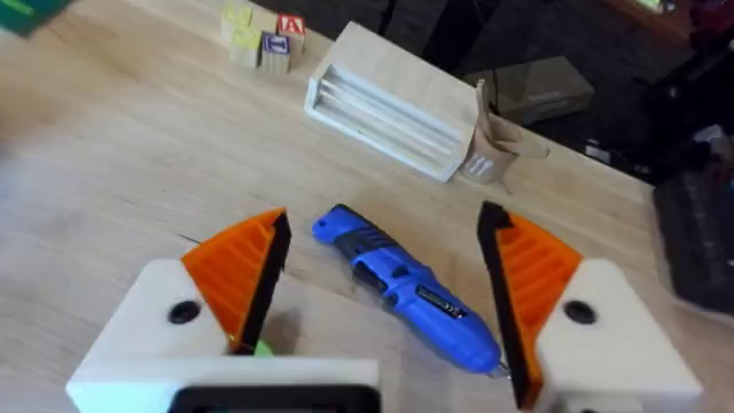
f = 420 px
Along the viewing direction, how far away is the screwdriver near (408, 286), in m?
The depth is 0.380 meters.

pixel (325, 133) further from lens than pixel (318, 273)
yes

Please report the distance between the lens and pixel (621, 375). (Unit: m)
Maybe 0.097 meters.

Say the depth of pixel (372, 23). (Unit: m)
2.082 meters or so.

which is deeper pixel (703, 203) or pixel (445, 379)
I think pixel (703, 203).

Given 0.15 meters, is pixel (593, 314) nearer the camera than that?
yes

